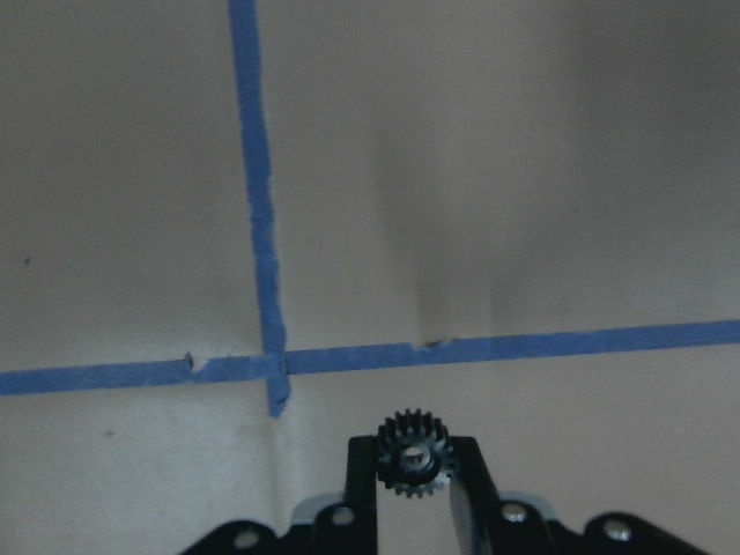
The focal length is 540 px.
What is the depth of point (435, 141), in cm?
20.8
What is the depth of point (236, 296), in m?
0.214
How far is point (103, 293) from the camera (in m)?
0.212
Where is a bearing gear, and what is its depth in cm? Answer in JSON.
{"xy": [417, 465], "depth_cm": 15.0}
